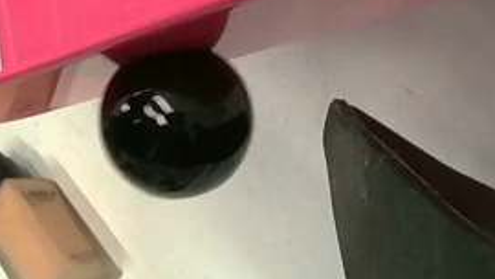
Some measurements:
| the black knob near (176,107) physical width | 3cm |
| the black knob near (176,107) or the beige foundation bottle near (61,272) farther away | The beige foundation bottle |
